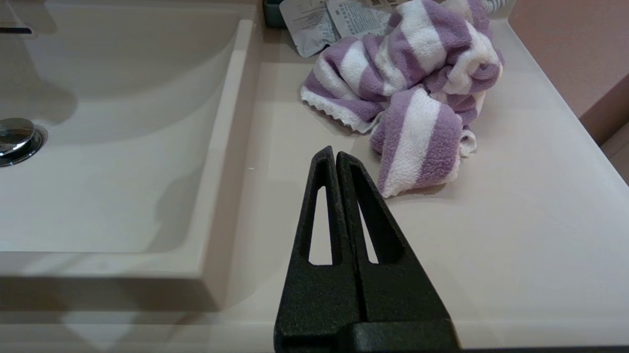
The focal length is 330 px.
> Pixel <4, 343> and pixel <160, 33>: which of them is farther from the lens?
Pixel <160, 33>.
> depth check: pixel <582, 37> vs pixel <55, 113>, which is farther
Pixel <582, 37>.
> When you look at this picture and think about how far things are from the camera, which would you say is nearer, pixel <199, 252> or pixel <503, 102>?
Pixel <199, 252>.
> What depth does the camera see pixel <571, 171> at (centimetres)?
32.0 centimetres.
